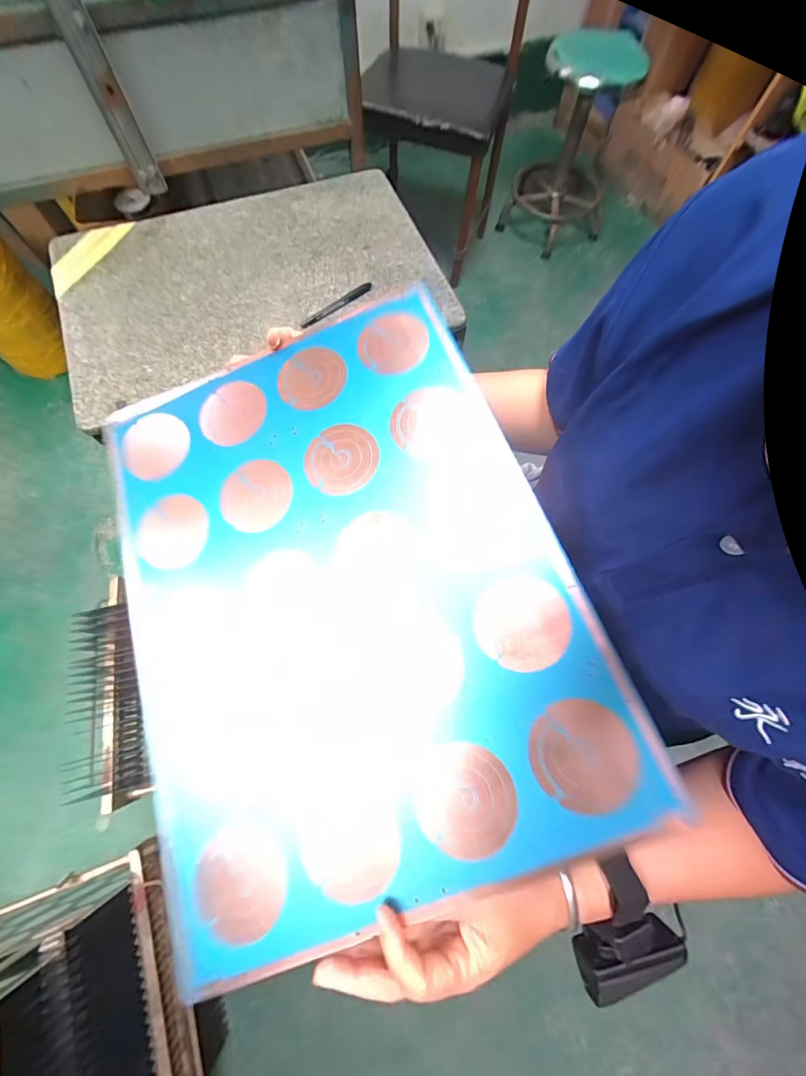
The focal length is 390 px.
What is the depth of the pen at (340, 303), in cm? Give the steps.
Edges: (301, 327), (372, 284)
True size parallel to the image plane ≈ 13.5 cm
Size in the image = sqrt((372 - 301)^2 + (327 - 284)^2) = 83 px
Depth = focal length * true size / size in the image = 390 * 13.5 / 83 = 63.4 cm
